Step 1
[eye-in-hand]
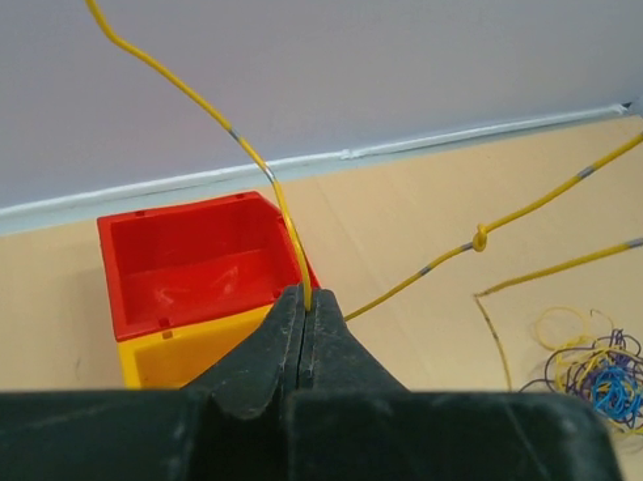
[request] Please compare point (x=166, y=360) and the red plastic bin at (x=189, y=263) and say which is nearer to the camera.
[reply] Point (x=166, y=360)
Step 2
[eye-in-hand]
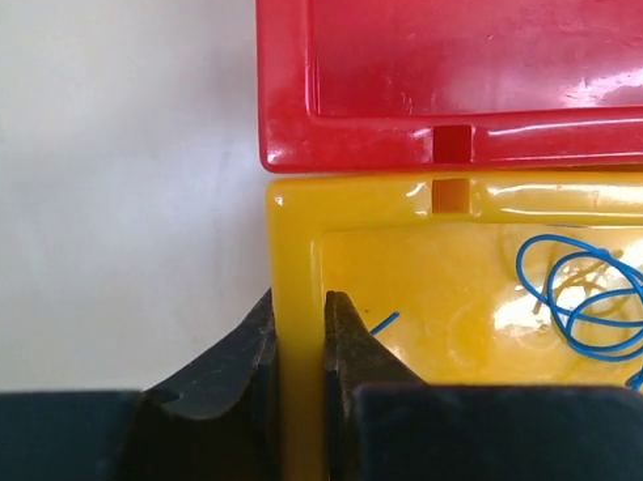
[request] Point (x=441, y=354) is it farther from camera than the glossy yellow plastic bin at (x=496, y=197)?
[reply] Yes
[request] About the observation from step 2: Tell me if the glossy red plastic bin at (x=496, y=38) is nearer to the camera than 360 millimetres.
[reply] Yes
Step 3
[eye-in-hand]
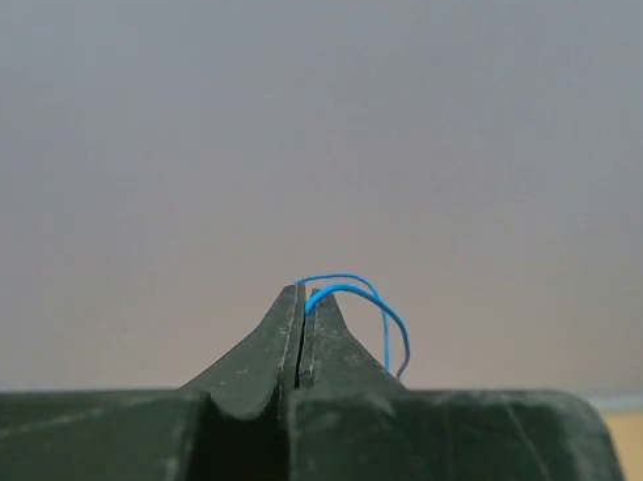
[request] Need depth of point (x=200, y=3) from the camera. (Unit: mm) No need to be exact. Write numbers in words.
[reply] Five hundred seventeen millimetres
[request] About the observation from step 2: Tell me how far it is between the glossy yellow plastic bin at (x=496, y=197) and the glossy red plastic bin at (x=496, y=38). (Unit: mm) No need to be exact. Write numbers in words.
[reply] Ninety millimetres
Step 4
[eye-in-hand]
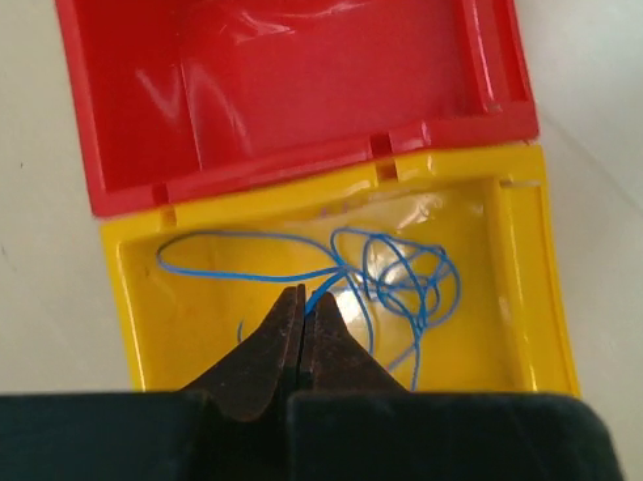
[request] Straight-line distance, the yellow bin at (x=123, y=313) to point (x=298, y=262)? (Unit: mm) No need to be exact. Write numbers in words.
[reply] Eighty-eight millimetres
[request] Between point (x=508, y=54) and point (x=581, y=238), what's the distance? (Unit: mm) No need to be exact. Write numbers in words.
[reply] Eighty-nine millimetres
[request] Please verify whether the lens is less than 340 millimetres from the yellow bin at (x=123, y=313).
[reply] Yes
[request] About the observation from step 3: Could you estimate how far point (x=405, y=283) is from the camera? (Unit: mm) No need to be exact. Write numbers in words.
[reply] Seven hundred twenty-six millimetres
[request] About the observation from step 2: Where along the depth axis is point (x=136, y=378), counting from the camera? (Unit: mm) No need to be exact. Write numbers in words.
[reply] One hundred eighty-six millimetres
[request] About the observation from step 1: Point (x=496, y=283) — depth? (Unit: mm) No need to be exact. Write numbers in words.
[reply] Five hundred sixty millimetres
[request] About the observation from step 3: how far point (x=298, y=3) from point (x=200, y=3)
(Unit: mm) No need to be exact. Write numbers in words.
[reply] One hundred millimetres
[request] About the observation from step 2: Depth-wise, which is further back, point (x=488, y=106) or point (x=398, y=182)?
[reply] Point (x=488, y=106)
